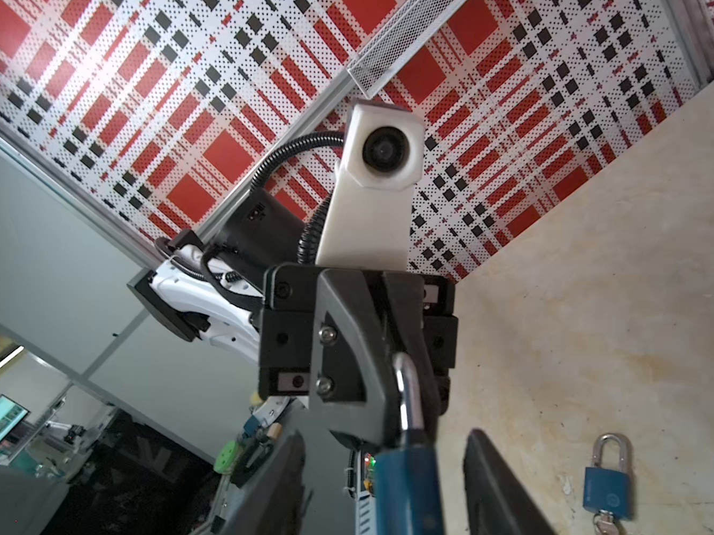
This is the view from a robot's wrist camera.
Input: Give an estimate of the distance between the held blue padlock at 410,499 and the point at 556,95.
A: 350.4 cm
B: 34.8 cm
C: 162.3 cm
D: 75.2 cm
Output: D
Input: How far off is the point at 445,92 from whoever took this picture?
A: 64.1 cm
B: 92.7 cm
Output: A
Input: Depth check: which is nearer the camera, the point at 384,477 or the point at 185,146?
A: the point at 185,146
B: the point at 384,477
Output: B
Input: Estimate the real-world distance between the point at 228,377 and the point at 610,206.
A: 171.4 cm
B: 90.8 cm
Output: B
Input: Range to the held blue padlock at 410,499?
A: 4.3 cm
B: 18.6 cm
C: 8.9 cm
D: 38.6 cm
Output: C
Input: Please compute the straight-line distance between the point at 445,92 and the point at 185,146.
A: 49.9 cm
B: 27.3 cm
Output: A
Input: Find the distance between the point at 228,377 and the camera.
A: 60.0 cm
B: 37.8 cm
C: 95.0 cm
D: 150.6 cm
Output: C
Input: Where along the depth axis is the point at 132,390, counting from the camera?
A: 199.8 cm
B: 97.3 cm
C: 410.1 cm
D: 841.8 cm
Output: B
